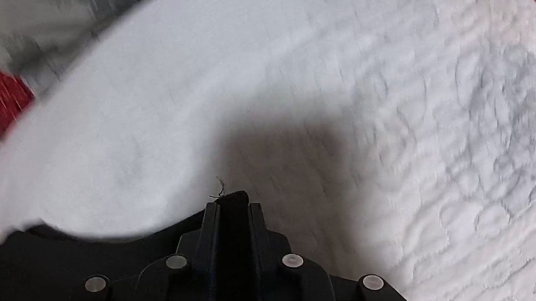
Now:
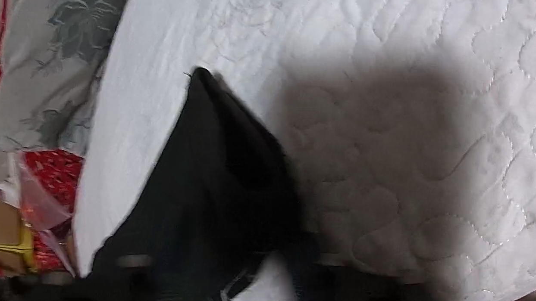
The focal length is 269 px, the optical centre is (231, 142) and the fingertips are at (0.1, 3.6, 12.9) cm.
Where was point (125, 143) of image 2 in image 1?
[97, 147]
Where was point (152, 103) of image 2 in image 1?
[151, 139]
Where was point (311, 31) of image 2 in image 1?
[370, 230]
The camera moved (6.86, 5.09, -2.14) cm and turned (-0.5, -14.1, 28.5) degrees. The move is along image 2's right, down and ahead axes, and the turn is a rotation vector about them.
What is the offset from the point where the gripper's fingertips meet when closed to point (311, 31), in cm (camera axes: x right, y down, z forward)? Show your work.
Same point in image 1: (370, 230)
Lens distortion: too large to triangulate
Estimated depth ≈ 11.4 cm
Right of the camera ≈ 3.7 cm
Down from the camera ≈ -5.2 cm
Offset = (right, down, depth) - fingertips = (3.7, -5.2, 11.4) - (0.1, 3.6, 12.9) = (3.6, -8.8, -1.5) cm
If I closed now, would that point be between the fingertips? no
